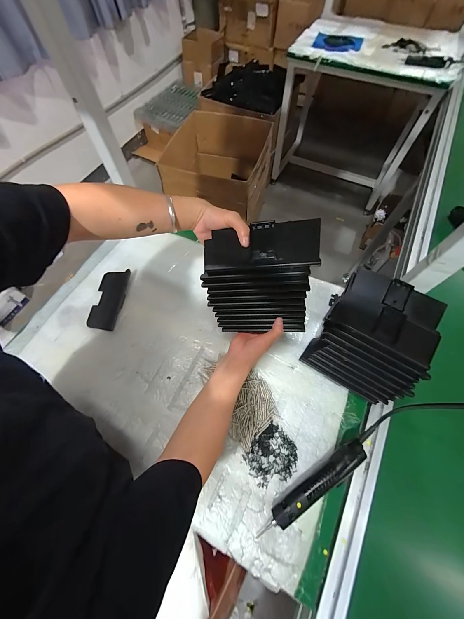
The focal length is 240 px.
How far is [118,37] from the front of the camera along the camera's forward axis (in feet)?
5.167

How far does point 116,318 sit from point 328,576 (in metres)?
0.640

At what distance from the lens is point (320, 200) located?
1940 mm

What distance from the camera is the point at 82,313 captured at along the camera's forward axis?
59.1 cm

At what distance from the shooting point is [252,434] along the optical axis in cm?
46.6

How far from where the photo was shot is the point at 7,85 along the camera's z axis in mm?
1294

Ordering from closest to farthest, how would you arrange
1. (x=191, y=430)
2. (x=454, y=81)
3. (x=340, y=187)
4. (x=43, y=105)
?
(x=191, y=430) < (x=454, y=81) < (x=43, y=105) < (x=340, y=187)

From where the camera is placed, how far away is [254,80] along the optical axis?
153.2 centimetres

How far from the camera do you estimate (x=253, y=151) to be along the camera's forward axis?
1.602 meters

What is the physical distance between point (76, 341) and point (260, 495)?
516 millimetres

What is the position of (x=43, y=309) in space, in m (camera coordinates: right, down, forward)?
(-0.486, -0.001, 0.607)

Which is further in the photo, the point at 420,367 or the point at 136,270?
the point at 136,270

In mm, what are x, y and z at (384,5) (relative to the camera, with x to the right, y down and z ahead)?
(1046, -2089, 1622)

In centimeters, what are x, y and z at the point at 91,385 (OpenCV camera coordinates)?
(-31.4, 16.9, 52.7)

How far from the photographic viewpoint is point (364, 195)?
1.817m

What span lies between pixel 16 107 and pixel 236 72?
1.322 metres

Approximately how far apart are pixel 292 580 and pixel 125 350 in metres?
0.518

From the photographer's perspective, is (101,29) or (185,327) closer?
(185,327)

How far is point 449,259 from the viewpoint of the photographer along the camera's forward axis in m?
0.389

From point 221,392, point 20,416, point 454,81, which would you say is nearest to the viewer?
point 20,416

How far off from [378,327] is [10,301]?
185.7 centimetres

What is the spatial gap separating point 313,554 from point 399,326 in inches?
16.60

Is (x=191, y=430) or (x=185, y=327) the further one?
(x=185, y=327)
